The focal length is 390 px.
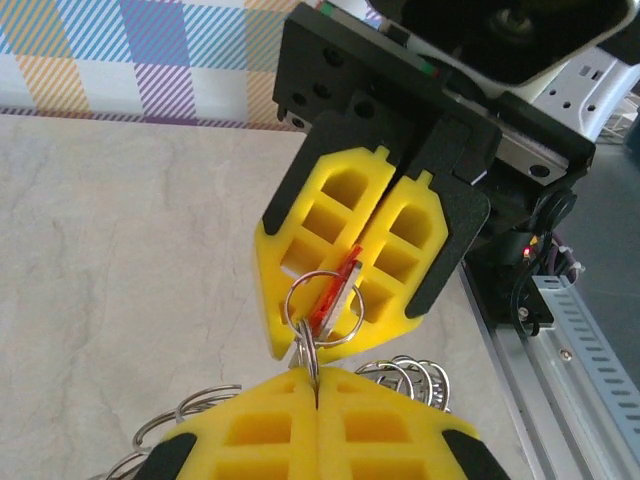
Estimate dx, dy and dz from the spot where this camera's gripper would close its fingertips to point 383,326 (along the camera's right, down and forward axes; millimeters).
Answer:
(18, -12, 13)

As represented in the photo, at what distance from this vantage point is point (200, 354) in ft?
1.124

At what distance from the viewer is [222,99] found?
0.649 meters

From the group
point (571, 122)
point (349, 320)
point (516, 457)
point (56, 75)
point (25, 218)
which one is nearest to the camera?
point (349, 320)

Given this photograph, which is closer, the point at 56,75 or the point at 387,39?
the point at 387,39

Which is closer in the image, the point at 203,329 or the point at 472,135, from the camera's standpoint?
the point at 472,135

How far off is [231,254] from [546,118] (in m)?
0.355

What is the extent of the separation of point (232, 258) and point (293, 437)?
37.5cm

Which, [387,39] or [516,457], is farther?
[516,457]

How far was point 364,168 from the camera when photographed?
0.347 feet

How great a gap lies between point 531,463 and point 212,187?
1.449ft

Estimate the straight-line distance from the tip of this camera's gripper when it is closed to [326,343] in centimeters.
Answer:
1.2

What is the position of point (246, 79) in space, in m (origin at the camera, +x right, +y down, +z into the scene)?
(-0.109, -0.259, 0.627)

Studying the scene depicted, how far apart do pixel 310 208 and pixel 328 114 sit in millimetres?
26

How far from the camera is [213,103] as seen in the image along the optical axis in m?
0.654

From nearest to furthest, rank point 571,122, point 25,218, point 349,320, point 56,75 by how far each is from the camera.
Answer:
1. point 349,320
2. point 571,122
3. point 25,218
4. point 56,75

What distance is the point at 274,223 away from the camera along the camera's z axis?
105 mm

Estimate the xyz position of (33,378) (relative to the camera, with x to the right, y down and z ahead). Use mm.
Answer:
(-227, 111, 314)

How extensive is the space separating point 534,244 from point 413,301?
1.223 ft

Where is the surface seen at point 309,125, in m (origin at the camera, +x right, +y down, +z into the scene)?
(-0.002, -0.044, 0.149)

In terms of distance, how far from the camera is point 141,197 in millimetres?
489

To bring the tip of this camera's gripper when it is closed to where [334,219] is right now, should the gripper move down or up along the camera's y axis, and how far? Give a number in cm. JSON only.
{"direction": "up", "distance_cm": 4.1}

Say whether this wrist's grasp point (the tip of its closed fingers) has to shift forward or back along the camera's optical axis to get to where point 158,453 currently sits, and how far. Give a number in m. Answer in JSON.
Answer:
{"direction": "back", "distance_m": 0.034}

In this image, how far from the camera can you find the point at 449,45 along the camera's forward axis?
9.4cm

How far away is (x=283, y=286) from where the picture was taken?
4.14 inches

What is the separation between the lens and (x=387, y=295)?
10.7 centimetres
